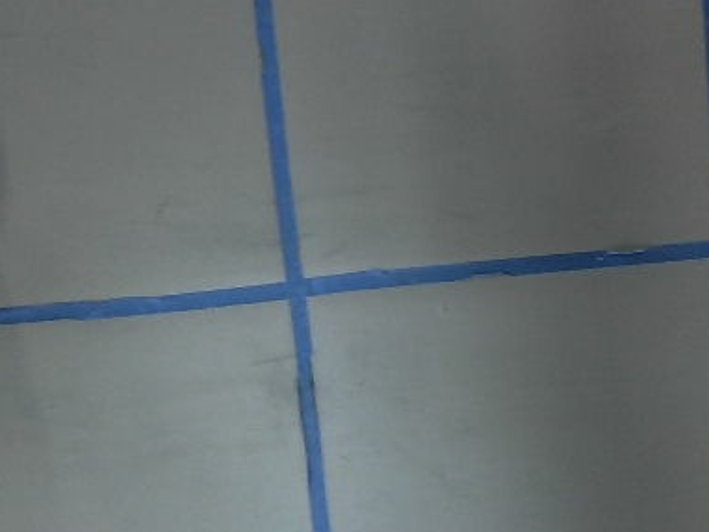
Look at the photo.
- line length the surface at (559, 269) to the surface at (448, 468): 13.0 cm
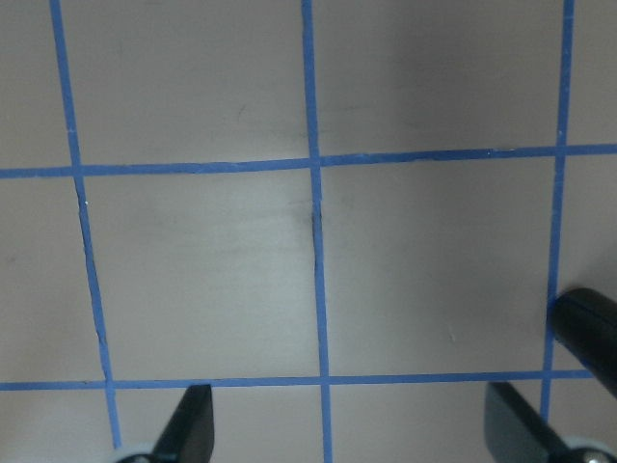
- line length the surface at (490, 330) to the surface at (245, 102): 34.6 cm
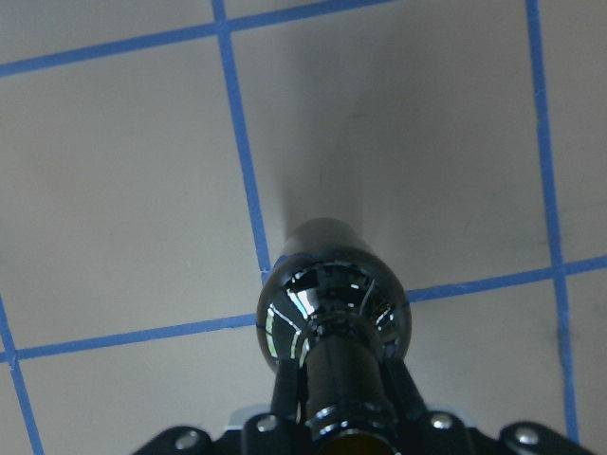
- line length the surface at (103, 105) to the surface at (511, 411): 43.4 cm
